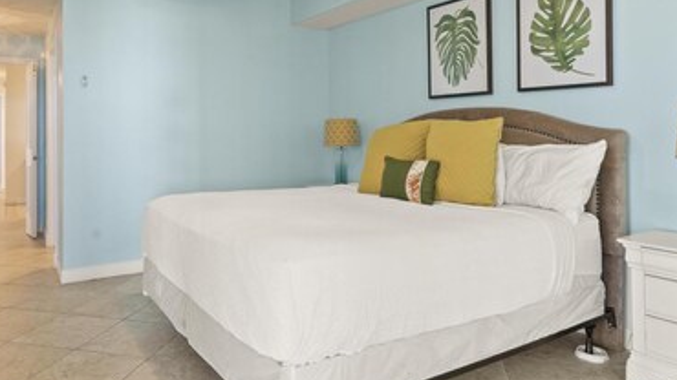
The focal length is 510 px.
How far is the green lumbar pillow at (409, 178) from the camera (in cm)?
324.0
